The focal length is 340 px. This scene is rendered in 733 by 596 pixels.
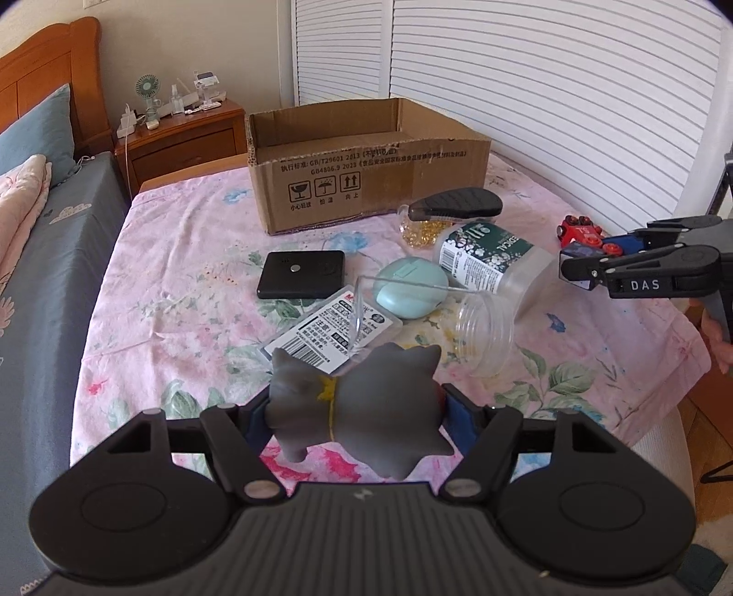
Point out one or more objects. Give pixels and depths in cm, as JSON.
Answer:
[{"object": "barcoded pack", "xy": [330, 334], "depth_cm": 22.3}, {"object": "grey cat-shaped toy", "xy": [367, 408], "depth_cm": 11.8}]

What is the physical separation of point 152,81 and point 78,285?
3.116 ft

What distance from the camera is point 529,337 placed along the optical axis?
9.24 inches

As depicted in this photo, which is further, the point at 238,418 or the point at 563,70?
the point at 563,70

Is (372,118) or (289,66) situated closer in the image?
(372,118)

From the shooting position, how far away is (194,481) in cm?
5.7

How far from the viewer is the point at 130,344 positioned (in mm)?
225

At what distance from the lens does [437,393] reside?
12.3 centimetres

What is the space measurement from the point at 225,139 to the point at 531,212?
1.05m

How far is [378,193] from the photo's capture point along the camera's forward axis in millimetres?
324

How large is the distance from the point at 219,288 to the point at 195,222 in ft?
0.42

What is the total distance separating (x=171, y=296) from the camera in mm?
261

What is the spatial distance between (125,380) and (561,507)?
26.4cm

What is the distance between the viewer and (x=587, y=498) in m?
0.05

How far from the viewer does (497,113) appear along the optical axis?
55.3 cm

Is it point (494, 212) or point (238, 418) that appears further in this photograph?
point (494, 212)

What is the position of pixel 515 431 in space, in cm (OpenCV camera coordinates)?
(4.0, 3.2, 7.9)

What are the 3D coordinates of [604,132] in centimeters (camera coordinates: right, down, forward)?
(38.2, -27.8, 38.6)
